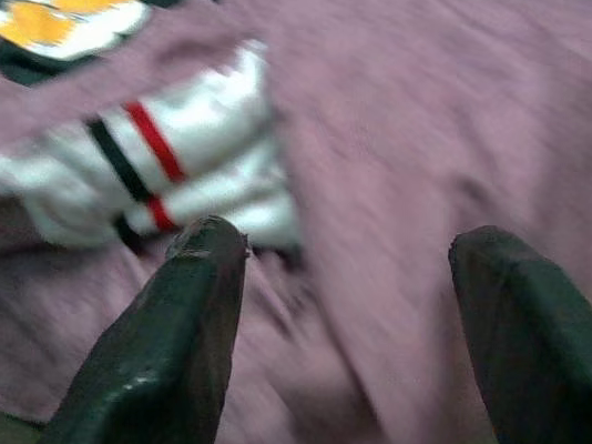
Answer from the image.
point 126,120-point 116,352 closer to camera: point 116,352
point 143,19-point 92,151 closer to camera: point 92,151
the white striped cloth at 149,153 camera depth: 0.19 meters
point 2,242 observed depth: 0.20 meters
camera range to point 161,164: 0.19 meters
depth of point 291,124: 0.19 meters
